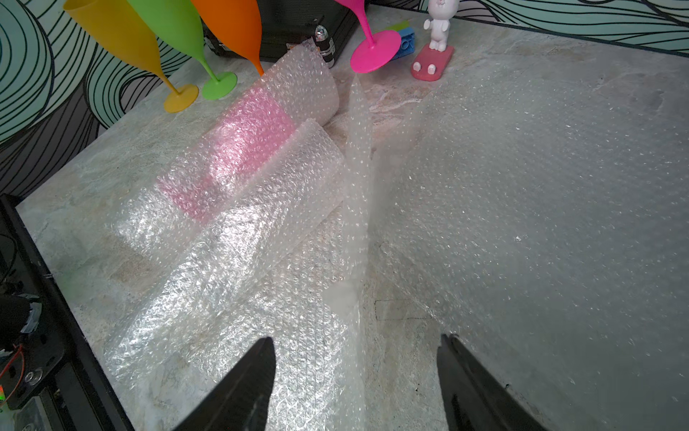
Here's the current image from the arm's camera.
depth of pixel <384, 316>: 9.7 inches.
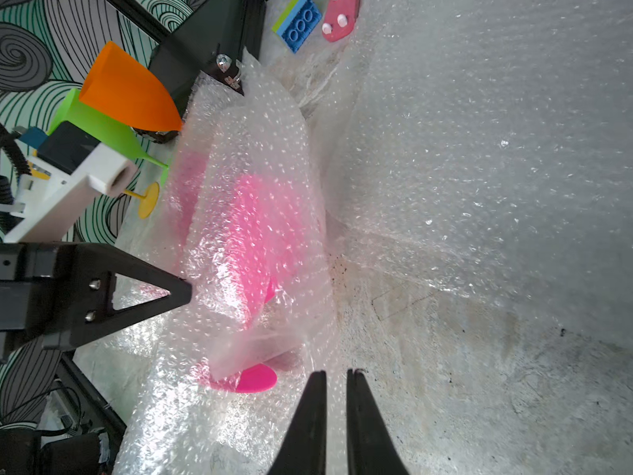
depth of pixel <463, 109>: 8.9 inches.
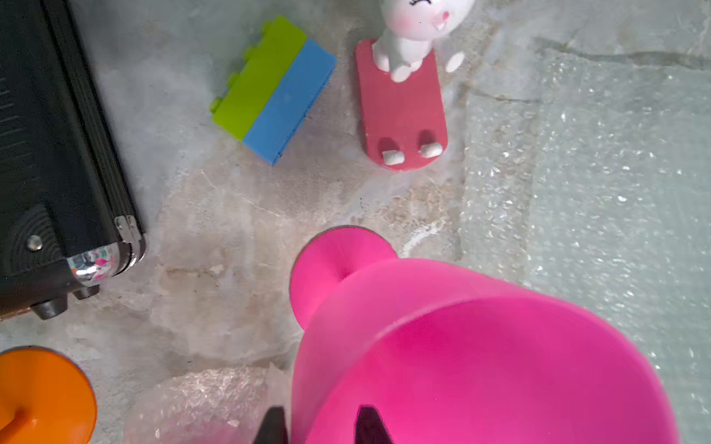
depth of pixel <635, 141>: 10.3 inches.
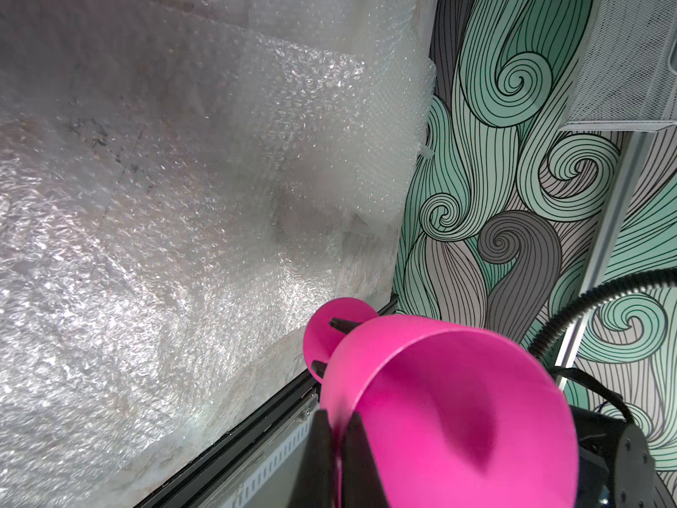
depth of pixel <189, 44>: 8.0 inches.
